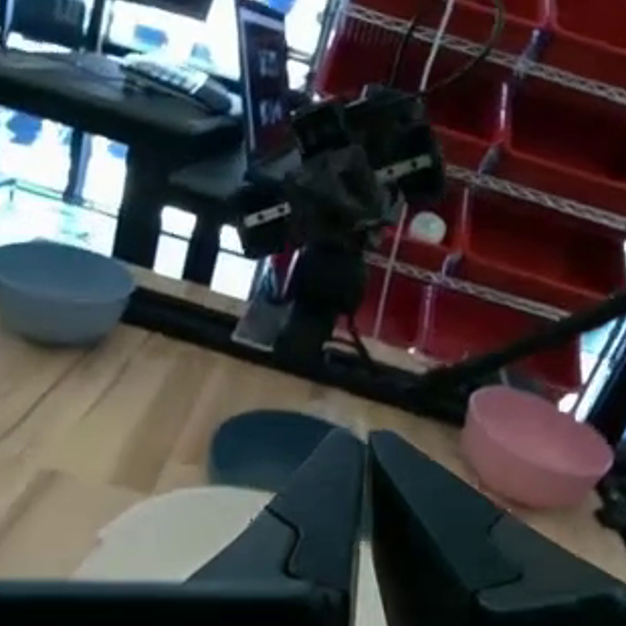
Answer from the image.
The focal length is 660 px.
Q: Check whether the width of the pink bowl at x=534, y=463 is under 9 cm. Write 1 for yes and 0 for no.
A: 0
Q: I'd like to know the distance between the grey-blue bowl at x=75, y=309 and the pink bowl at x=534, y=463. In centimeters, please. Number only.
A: 46.5
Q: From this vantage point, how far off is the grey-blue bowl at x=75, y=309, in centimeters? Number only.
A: 64.0
